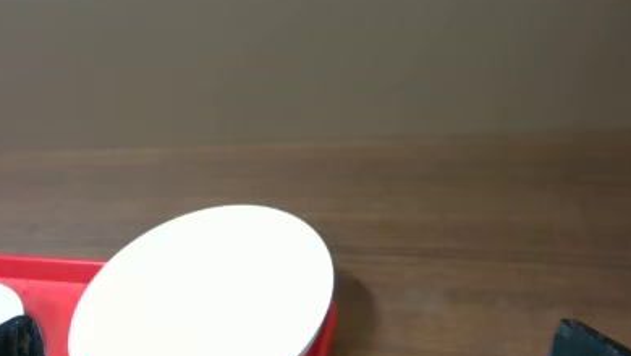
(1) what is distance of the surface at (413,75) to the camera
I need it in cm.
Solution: 58.6 cm
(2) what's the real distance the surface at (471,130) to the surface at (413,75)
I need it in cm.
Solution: 9.4 cm
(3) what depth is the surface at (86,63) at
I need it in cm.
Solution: 65.8 cm
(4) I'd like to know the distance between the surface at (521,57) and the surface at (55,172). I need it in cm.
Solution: 58.1 cm
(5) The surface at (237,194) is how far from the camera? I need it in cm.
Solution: 55.3 cm
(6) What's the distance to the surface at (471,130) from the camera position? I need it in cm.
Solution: 60.5 cm
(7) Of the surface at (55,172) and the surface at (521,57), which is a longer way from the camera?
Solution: the surface at (55,172)
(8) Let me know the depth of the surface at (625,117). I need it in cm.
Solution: 56.6 cm
